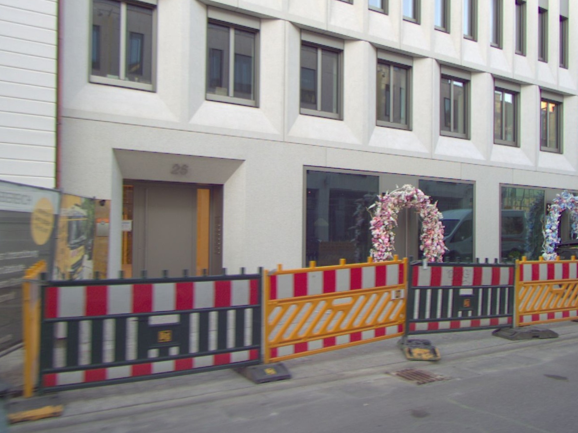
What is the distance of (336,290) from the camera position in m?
5.51

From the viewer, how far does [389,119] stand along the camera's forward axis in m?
14.1

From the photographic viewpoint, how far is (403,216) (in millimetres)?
14239

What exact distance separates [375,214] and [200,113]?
17.7 ft

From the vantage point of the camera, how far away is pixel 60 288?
13.0 feet

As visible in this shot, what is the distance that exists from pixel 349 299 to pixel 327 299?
0.30 m

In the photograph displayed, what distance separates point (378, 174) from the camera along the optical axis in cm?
1350

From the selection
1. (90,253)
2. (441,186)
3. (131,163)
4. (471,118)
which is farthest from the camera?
(441,186)

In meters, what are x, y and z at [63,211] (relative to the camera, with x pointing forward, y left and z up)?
(6.90, 3.35, 0.08)

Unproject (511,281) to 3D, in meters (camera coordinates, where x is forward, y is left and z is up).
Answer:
(7.11, -3.31, -0.93)

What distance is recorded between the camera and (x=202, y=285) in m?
4.60

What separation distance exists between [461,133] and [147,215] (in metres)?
10.5

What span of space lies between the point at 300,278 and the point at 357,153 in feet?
27.7

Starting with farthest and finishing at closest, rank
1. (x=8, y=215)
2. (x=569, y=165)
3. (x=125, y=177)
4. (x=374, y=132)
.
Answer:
(x=569, y=165) > (x=374, y=132) > (x=125, y=177) > (x=8, y=215)

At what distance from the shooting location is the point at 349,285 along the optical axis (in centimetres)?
564

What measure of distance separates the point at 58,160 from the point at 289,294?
651 centimetres

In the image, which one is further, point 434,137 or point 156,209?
point 434,137

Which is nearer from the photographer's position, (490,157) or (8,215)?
(8,215)

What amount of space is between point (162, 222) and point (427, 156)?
320 inches

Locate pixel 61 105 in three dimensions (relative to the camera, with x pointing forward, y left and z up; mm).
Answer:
(9301, 4553, 2138)

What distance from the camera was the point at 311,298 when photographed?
17.5 ft

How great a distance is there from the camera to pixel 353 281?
5.65m

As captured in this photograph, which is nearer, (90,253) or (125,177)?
(90,253)
